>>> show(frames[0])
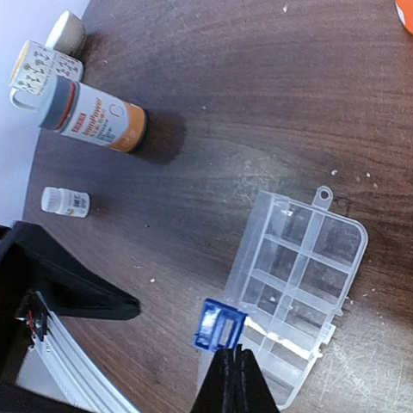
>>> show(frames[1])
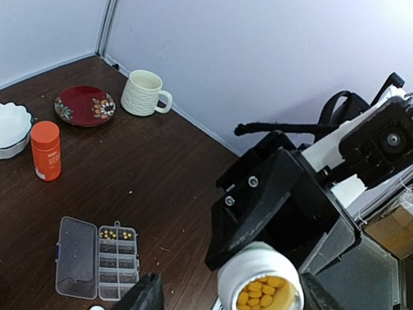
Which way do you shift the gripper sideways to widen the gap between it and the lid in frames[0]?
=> right
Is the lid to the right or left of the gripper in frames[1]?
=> left
